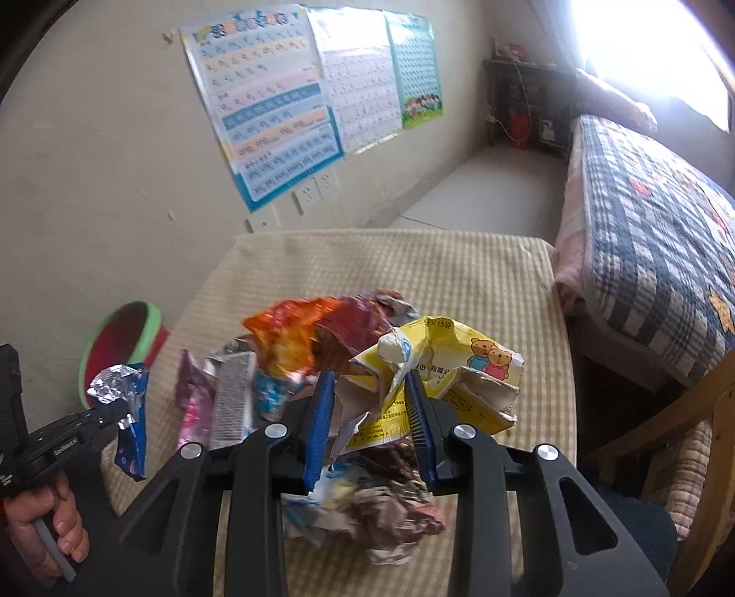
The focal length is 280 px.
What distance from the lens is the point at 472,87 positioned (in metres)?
1.32

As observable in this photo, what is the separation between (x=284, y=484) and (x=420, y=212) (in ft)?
4.33

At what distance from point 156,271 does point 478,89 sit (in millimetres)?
2090

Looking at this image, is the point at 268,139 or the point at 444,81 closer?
the point at 268,139

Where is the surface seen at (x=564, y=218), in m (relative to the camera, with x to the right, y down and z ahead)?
(0.413, -0.191, 0.466)

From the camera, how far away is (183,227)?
22.20 inches

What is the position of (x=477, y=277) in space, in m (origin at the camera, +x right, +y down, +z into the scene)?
(0.136, -0.040, 0.330)

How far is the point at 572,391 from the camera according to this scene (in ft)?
0.71

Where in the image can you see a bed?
(653, 221)

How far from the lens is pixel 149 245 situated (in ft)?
1.66

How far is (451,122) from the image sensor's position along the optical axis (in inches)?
51.27

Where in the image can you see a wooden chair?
[708,427]

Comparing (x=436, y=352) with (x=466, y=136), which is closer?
(x=436, y=352)

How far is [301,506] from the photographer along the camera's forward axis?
15.2cm

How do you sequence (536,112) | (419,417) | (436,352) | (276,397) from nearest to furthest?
(419,417) < (436,352) < (276,397) < (536,112)

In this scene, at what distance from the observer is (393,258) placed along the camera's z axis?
38.0 cm

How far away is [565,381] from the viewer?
0.731ft

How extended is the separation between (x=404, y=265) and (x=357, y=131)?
2.509ft

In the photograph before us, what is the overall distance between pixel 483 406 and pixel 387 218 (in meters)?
1.17

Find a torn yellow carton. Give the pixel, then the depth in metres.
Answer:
[460,363], 0.142 metres
